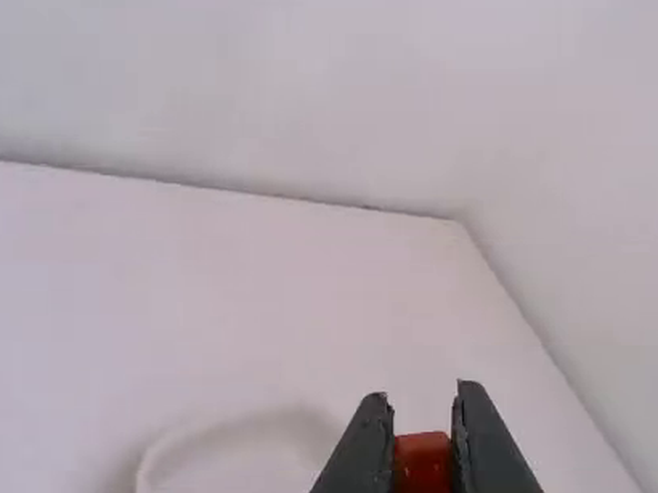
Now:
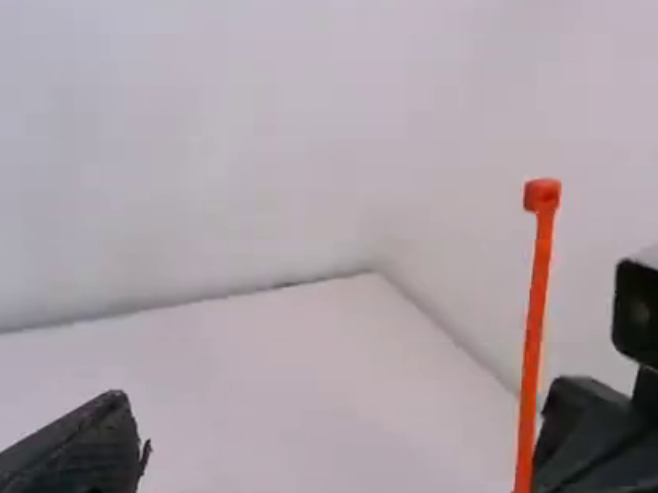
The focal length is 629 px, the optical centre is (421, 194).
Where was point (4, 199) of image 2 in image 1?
[133, 40]
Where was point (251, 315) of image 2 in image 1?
[329, 224]
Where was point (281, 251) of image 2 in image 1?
[373, 170]
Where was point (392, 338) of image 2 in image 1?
[458, 286]
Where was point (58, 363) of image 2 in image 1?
[146, 215]
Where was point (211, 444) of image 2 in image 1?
[268, 331]
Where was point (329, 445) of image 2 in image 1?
[377, 368]
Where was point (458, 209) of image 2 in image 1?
[555, 176]
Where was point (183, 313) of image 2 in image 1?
[267, 204]
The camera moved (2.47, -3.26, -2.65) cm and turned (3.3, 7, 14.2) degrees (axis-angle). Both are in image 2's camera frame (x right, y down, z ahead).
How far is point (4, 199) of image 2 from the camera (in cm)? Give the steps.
Same point in image 1: (133, 40)
Lens distortion: small
Corrected for the turn = (133, 40) rotated by (-3.3, -7, -14.2) degrees = (11, 157)
Disparity in y = 157 - 199 = -42 px
Pixels from centre = 157 - 194 = -37 px
Depth = (focal length * move down - pixels from centre * move ahead) / disparity = (629 * (-3.26) - (-37) * (-2.65)) / (-42) = (-2050.54 - 98.05) / (-42) = -2148.59 / (-42) = 51.2 cm
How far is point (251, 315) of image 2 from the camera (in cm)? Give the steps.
Same point in image 1: (329, 224)
Lens distortion: small
Corrected for the turn = (329, 224) rotated by (-3.3, -7, -14.2) degrees = (264, 293)
Disparity in y = 293 - 315 = -22 px
Pixels from centre = 293 - 194 = 99 px
Depth = (focal length * move down - pixels from centre * move ahead) / disparity = (629 * (-3.26) - 99 * (-2.65)) / (-22) = (-2050.54 - (-262.35)) / (-22) = -1788.19 / (-22) = 81.3 cm
